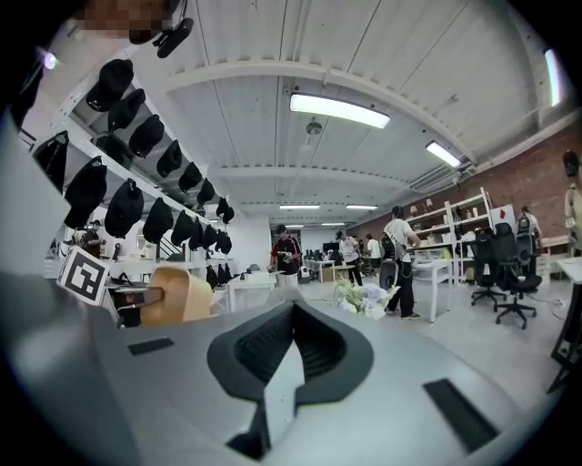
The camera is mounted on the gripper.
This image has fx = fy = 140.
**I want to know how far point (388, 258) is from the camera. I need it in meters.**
1.823 meters

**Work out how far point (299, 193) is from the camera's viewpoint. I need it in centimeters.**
408.6 centimeters

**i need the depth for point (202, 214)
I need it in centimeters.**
152.1 centimeters

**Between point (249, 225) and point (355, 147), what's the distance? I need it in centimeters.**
452.6 centimeters

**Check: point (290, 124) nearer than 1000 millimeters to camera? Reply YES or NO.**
NO

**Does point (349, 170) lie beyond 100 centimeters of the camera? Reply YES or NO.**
YES

